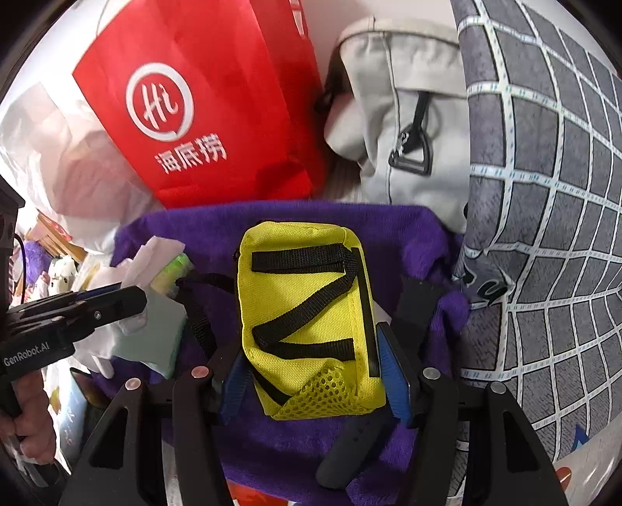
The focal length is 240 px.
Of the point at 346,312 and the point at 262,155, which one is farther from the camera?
the point at 262,155

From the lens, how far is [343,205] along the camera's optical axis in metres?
0.185

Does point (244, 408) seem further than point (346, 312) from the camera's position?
Yes

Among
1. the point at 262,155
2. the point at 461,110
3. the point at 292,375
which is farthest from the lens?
the point at 262,155

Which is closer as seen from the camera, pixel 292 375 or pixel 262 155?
pixel 292 375

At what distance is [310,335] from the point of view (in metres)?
0.109

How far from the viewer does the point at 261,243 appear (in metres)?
0.125

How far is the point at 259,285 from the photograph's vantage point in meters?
0.117

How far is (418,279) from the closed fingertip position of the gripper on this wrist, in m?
0.065

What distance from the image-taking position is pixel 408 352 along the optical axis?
8.9cm

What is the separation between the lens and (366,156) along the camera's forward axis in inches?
7.55

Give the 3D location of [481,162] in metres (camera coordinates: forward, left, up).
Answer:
(0.086, -0.079, 0.048)

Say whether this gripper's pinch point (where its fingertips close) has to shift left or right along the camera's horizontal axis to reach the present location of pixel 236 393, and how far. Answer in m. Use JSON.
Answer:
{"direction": "left", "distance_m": 0.031}

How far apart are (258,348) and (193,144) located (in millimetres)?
191

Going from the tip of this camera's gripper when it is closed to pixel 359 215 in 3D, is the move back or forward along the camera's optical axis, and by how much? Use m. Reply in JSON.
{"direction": "forward", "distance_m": 0.052}

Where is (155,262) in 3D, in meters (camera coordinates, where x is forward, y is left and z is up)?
(0.156, 0.125, 0.002)

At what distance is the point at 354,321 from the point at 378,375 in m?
0.029

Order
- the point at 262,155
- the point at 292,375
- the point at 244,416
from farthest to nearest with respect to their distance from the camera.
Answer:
the point at 262,155, the point at 244,416, the point at 292,375

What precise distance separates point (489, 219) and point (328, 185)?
18.2cm

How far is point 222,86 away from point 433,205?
0.603 ft

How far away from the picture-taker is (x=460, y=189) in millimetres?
146

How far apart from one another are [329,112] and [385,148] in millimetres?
73

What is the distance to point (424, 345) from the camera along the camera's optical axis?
0.119 meters

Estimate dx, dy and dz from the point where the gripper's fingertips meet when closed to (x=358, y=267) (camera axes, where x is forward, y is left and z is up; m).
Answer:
(0.000, -0.022, 0.035)

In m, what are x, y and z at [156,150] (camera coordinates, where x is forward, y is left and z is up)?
(0.188, 0.168, 0.119)

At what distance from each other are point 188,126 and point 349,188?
175 millimetres

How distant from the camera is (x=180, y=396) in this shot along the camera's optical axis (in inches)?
2.36
